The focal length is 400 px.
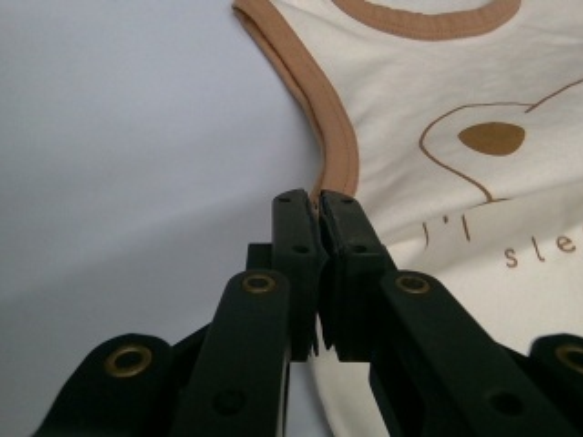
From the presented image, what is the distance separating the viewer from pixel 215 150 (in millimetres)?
154

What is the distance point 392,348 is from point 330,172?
0.313 feet

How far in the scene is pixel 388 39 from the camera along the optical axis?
0.630 ft

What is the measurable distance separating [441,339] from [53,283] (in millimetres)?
121

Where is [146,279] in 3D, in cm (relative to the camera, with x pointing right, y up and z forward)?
(-4.9, -2.1, 13.3)

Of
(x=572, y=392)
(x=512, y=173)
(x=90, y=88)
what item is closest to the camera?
(x=572, y=392)

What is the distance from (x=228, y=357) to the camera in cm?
5.7

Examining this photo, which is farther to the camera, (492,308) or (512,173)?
(512,173)

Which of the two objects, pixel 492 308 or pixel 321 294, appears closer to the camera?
pixel 321 294

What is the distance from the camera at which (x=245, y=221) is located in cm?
14.7

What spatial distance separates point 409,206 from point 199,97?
0.316 feet

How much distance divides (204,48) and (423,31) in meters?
0.11

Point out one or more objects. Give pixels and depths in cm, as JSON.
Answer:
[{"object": "bodysuit", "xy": [536, 137], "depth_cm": 18.6}]

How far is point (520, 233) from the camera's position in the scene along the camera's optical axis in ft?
0.55

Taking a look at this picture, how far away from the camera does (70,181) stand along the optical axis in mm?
139

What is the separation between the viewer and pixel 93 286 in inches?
5.09

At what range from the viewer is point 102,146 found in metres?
0.15

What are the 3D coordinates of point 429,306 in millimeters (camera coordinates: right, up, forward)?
(24, -15, 69)
